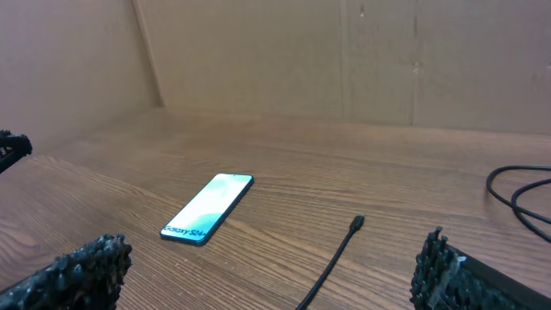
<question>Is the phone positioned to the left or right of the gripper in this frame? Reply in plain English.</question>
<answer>From the hand's current position, the phone is to the left.</answer>
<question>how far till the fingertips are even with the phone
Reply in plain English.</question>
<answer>The phone lies ahead of the gripper tips, along the gripper axis, by 24.8 cm.</answer>
